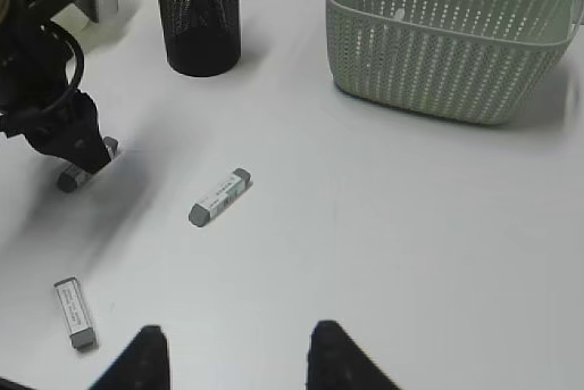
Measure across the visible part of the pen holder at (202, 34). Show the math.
Physical size ≈ 7.5 cm
Edges: (164, 38), (241, 38)
Size in pixels = 241 − 164 = 77 px
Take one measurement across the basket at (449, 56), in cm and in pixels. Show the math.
Physical size ≈ 18.7 cm
Edges: (330, 63), (558, 63)
Size in pixels = 558 − 330 = 228 px
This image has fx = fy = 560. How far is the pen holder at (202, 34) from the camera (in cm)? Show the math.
Depth = focal length × physical size / size in pixels = 560 × 7.5 / 77 = 54.5 cm
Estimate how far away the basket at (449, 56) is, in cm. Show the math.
Depth = focal length × physical size / size in pixels = 560 × 18.7 / 228 = 45.9 cm
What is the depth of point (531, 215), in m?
0.438
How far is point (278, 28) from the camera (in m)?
0.599
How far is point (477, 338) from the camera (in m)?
0.372
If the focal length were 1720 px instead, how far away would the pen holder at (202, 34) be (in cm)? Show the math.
Depth = focal length × physical size / size in pixels = 1720 × 7.5 / 77 = 167.5 cm
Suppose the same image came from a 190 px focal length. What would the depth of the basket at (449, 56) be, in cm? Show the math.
Depth = focal length × physical size / size in pixels = 190 × 18.7 / 228 = 15.6 cm
